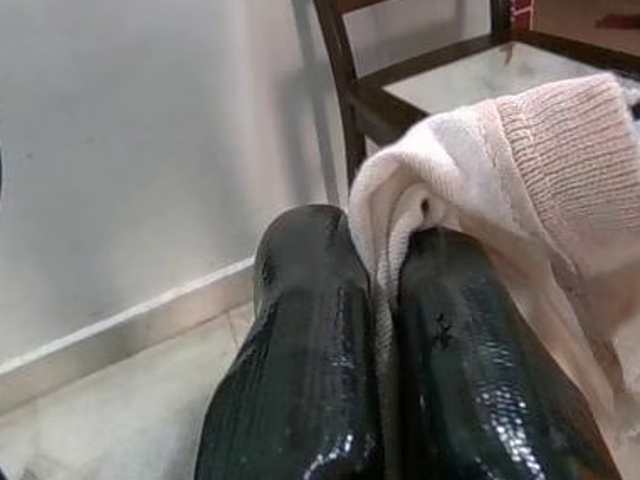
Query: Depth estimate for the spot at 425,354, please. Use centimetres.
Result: Looks like 6.6 centimetres.
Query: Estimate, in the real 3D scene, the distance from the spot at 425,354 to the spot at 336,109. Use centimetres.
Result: approx 112.9 centimetres
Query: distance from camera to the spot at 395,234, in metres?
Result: The spot at 395,234 sits about 0.081 metres away.
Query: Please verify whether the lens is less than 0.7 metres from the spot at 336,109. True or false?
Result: False
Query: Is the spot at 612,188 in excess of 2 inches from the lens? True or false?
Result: True
